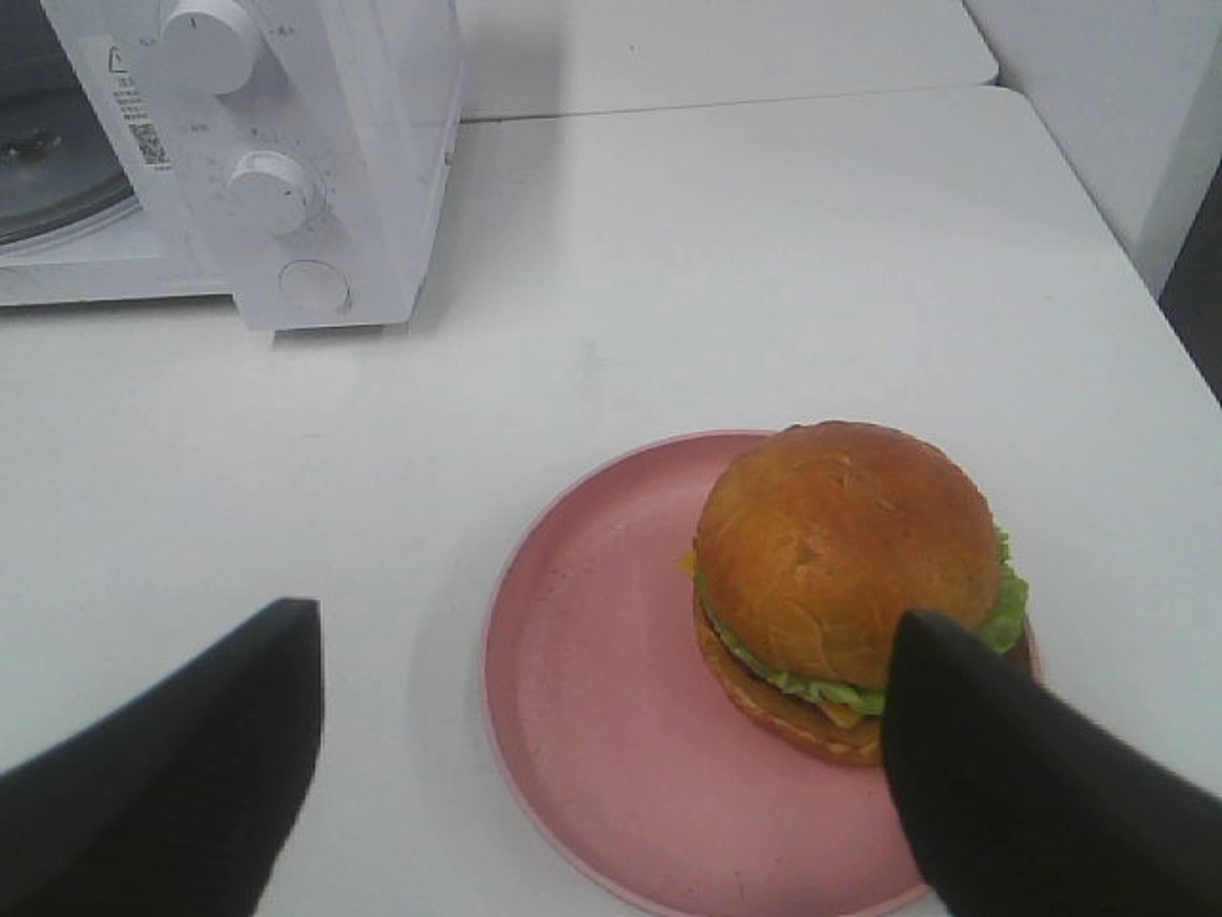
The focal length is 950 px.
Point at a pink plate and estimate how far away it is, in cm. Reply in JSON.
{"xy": [594, 709], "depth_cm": 37.3}
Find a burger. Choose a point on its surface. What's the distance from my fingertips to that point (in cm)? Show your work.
Where the fingertips would meet: pixel (613, 671), depth ≈ 12.0 cm
Burger: pixel (848, 554), depth ≈ 30.7 cm
Forward = object depth - fingertip depth = 30.7 - 12.0 = 18.7 cm
Right of the fingertips ≈ 7.6 cm
Down from the fingertips ≈ 1.1 cm
Total distance = sqrt(forward^2 + right^2 + down^2) = sqrt(18.7^2 + 7.6^2 + 1.1^2) = 20.2 cm
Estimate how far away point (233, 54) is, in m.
0.41
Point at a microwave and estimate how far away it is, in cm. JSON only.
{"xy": [365, 115], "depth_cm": 46.4}
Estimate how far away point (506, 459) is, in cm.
47.6
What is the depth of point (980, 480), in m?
0.45
